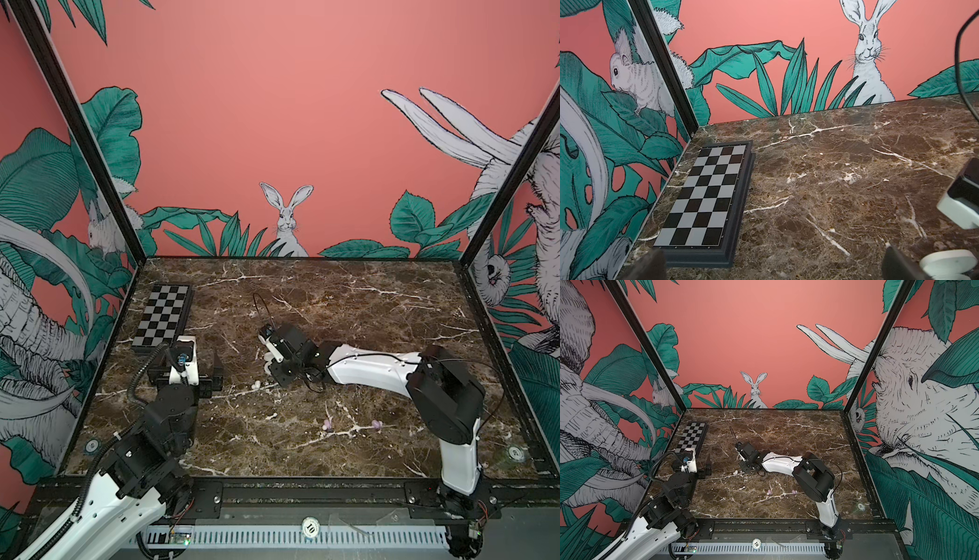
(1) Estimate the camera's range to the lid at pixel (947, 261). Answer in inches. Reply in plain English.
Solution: From the viewpoint of this photo, the lid at pixel (947, 261) is 9.9 inches away.
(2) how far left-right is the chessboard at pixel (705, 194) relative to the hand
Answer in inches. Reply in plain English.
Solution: The side offset from the fingertips to the chessboard at pixel (705, 194) works out to 4.7 inches left.
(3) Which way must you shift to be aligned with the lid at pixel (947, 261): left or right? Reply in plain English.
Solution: Measured against the claw, the lid at pixel (947, 261) lies right.
